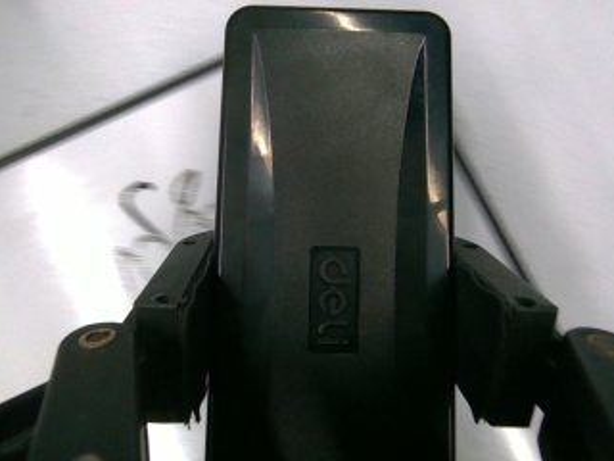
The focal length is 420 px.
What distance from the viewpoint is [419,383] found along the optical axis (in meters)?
0.073

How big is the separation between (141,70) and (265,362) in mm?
94

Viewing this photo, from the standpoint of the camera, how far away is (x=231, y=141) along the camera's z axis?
3.03 inches

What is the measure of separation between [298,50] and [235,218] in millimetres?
34

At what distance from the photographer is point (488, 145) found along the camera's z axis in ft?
0.416

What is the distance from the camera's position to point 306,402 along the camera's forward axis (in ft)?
0.233

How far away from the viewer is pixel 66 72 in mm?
117

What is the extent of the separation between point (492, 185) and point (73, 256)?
0.120m

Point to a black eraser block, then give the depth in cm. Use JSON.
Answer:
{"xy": [334, 231], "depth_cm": 7.5}

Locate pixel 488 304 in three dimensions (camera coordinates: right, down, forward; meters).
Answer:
(0.028, 0.012, 0.067)

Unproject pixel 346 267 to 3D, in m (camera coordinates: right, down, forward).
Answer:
(0.007, 0.007, 0.074)

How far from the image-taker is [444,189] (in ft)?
0.252

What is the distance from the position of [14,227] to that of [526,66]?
0.156m

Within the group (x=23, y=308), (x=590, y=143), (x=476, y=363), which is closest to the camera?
(x=476, y=363)

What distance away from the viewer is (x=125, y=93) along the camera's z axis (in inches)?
4.64

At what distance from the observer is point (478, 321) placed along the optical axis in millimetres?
69

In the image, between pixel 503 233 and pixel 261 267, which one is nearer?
pixel 261 267

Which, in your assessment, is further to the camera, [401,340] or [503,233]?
[503,233]
